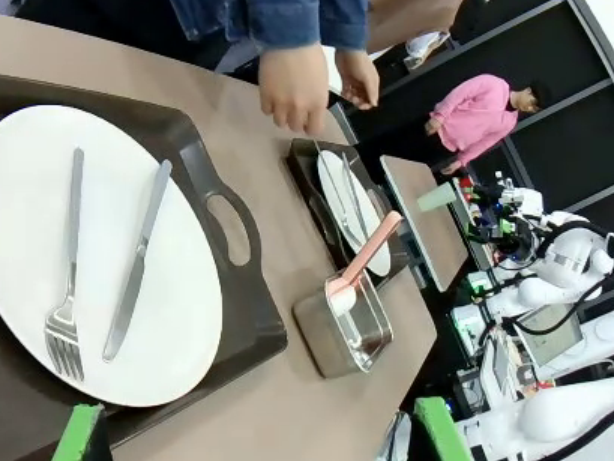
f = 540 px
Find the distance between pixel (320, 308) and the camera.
approximately 25.3 in

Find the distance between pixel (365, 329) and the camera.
approximately 31.3 in

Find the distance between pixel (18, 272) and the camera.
approximately 12.9 in

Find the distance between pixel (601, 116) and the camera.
approximately 159.3 in

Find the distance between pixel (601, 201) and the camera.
approximately 164.2 in

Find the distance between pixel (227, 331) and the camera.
approximately 20.5 in

